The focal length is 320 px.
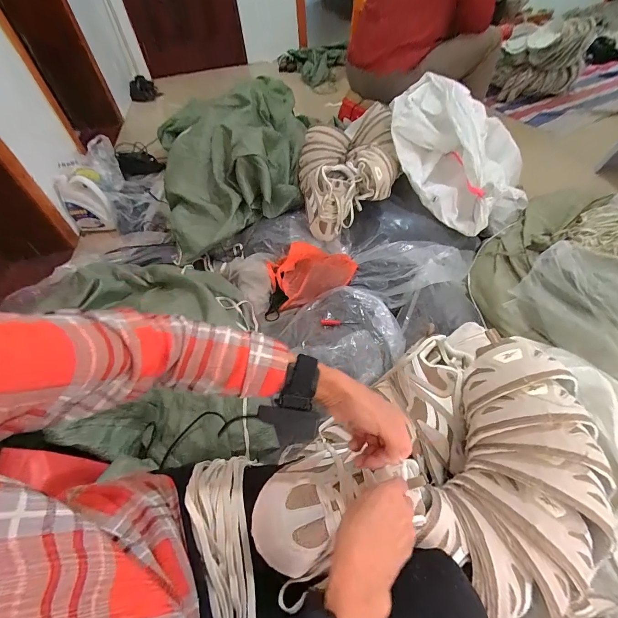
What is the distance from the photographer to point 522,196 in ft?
3.667

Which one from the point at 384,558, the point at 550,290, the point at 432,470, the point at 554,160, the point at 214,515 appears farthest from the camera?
the point at 554,160

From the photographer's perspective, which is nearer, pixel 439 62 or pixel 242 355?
pixel 242 355

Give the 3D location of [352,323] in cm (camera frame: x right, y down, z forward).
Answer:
(11.1, 3.7, 80.5)

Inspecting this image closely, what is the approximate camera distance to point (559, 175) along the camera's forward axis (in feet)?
5.204

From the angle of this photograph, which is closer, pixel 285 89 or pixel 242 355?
pixel 242 355

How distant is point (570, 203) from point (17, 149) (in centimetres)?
201.4

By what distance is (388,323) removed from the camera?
2.667ft

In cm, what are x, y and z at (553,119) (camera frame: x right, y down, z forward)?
(149.6, -115.9, 193.7)

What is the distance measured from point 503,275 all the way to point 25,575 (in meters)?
1.059

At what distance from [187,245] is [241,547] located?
0.918 meters

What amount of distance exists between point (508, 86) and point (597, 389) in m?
2.356

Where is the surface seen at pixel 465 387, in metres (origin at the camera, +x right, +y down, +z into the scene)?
(0.237, 0.119, 0.480)

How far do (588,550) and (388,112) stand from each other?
1184mm

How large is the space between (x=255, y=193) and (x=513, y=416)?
0.942 m

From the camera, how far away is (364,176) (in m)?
0.960

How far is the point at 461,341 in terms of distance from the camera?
0.770 metres

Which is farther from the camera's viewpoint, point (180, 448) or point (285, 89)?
point (285, 89)

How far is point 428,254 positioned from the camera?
101.3 cm

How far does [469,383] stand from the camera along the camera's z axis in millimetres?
476

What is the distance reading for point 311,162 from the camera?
108.2cm

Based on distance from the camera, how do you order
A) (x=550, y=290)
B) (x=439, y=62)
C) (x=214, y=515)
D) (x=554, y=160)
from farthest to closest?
(x=554, y=160) > (x=439, y=62) > (x=550, y=290) > (x=214, y=515)

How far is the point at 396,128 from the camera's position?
0.996 metres
